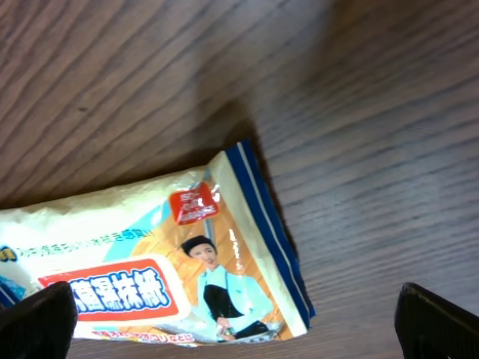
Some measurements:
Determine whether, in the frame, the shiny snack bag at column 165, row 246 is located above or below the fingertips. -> above
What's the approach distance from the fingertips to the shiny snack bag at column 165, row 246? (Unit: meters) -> 0.075 meters
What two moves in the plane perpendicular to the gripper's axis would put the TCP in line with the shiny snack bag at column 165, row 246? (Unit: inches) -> left by 1.5 inches, down by 1.4 inches
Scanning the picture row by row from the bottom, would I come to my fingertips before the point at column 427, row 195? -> yes
